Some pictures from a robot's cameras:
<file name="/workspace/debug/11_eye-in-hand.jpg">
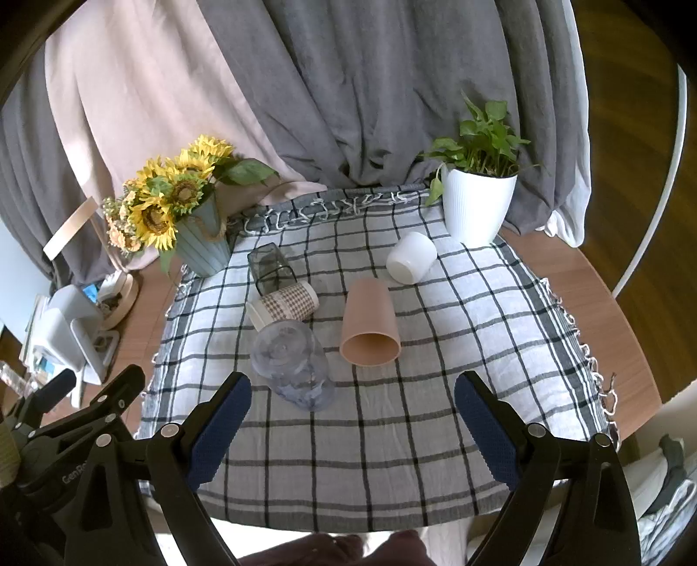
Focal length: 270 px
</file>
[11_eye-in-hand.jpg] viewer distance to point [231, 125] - 17 inches
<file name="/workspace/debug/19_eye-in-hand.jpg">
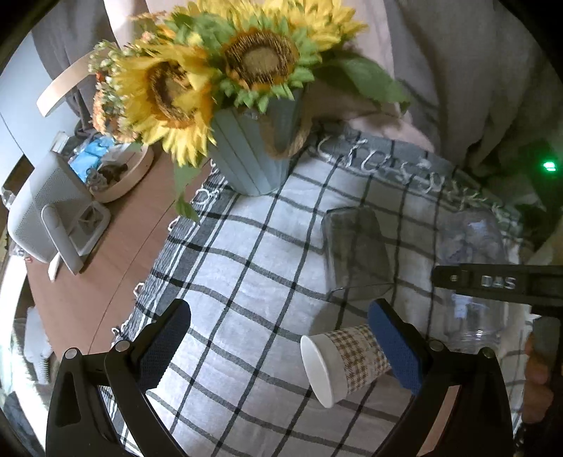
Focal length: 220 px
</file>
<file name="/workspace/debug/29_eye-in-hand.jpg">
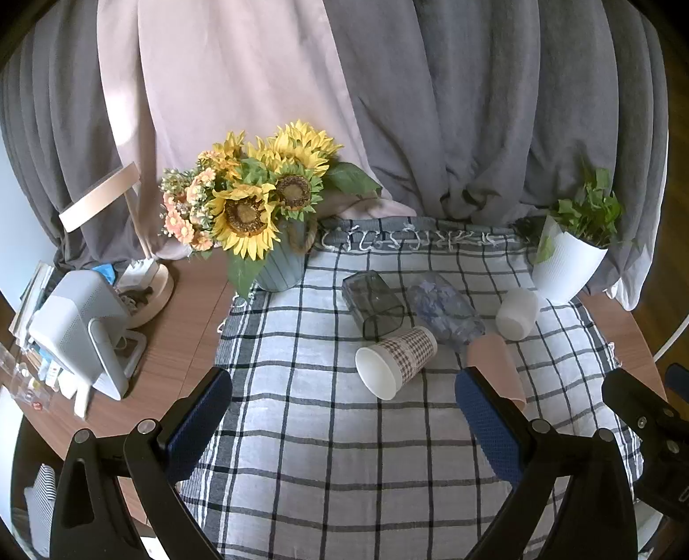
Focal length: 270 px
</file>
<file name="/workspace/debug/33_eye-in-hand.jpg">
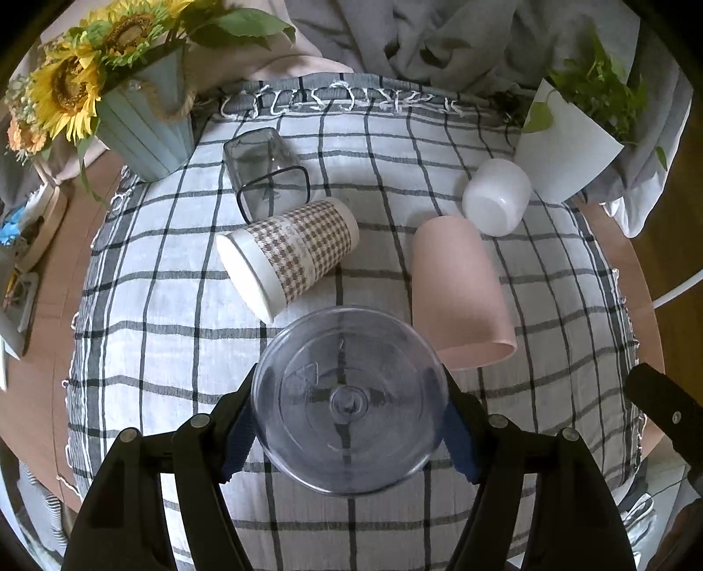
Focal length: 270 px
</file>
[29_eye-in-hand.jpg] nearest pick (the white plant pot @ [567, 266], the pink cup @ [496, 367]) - the pink cup
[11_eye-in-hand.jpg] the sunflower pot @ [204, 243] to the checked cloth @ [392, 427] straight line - 18 inches
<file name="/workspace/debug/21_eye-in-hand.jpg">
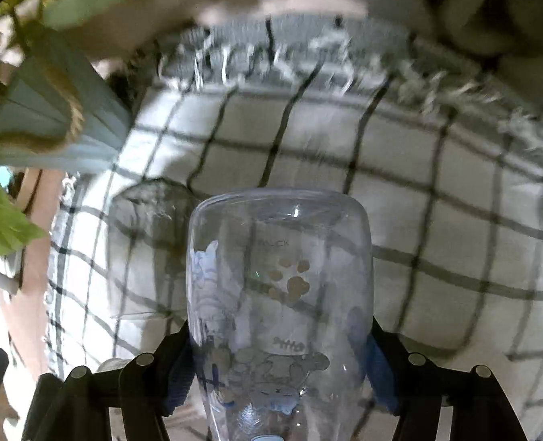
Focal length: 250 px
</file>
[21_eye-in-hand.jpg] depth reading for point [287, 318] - 3 inches
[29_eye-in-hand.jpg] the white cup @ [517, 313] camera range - 13 inches
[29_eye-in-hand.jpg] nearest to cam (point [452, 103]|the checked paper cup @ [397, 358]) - the checked paper cup @ [397, 358]
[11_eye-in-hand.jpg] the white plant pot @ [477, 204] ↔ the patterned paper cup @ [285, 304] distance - 14 inches
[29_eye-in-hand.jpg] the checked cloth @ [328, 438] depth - 11 inches
